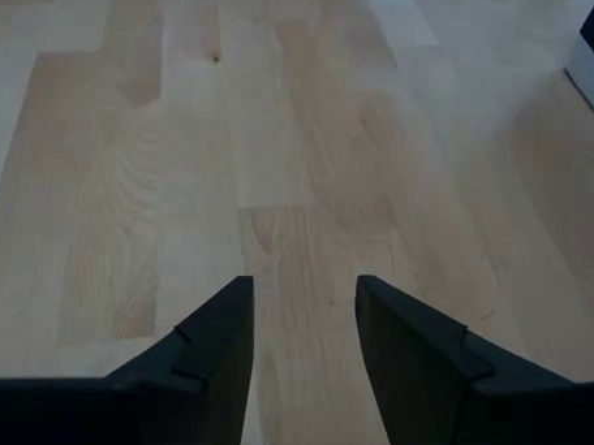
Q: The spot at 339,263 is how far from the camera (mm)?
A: 228
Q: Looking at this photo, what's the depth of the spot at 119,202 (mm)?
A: 233
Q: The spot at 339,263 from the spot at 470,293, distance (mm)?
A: 70
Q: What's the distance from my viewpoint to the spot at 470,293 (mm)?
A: 228
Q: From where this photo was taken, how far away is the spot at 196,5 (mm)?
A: 349
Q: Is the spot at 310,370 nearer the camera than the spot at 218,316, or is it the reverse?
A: spot at 218,316
